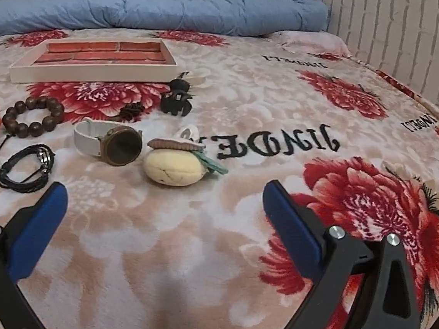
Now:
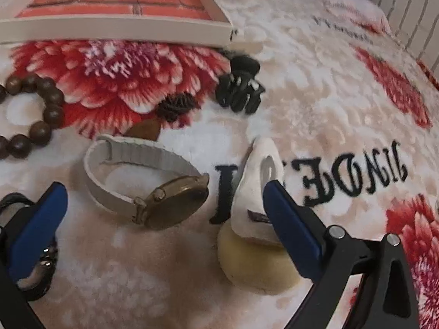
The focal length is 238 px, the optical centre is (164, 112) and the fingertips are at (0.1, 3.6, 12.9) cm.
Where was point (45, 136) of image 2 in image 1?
[52, 124]
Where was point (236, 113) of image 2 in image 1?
[174, 115]
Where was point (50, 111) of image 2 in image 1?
[55, 113]
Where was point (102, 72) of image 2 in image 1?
[88, 98]
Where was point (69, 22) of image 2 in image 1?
[66, 68]
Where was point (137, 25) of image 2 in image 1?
[112, 69]
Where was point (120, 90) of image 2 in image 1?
[99, 106]
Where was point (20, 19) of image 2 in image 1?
[33, 66]
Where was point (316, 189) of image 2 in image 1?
[229, 150]
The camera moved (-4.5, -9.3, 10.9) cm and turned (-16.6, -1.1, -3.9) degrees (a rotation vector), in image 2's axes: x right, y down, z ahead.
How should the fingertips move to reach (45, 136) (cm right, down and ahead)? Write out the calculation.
Same point in image 1: (52, 124)
Lens distortion: large, but it has little effect on this depth
Without the rotation = (52, 124) rotated by (16.6, 1.1, 3.9) degrees = (56, 46)
Disparity in y = 46 - 136 = -90 px
Pixels from centre = 46 - 112 = -66 px
Depth = (focal length · move down - pixels from centre · move ahead) / disparity = (238 · (-9.3) - (-66) · 10.9) / (-90) = (-2213.4 - (-719.4)) / (-90) = -1494 / (-90) = 16.6 cm
Right of the camera ≈ -9.1 cm
Down from the camera ≈ 1.8 cm
From the fingertips = (right, down, depth) - fingertips = (-9.1, 1.8, 16.6) - (0.1, 3.6, 12.9) = (-9.2, -1.8, 3.7) cm
Is that point where the fingertips would close? no
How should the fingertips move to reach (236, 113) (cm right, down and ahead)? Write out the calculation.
Same point in image 1: (174, 115)
Lens distortion: small
Without the rotation = (174, 115) rotated by (16.6, 1.1, 3.9) degrees = (181, 45)
Disparity in y = 45 - 113 = -68 px
Pixels from centre = 45 - 112 = -67 px
Depth = (focal length · move down - pixels from centre · move ahead) / disparity = (238 · (-9.3) - (-67) · 10.9) / (-68) = (-2213.4 - (-730.3)) / (-68) = -1483.1 / (-68) = 21.8 cm
Right of the camera ≈ 6.9 cm
Down from the camera ≈ 0.1 cm
From the fingertips = (right, down, depth) - fingertips = (6.9, 0.1, 21.8) - (0.1, 3.6, 12.9) = (6.8, -3.5, 8.9) cm
Is that point where the fingertips would close? no
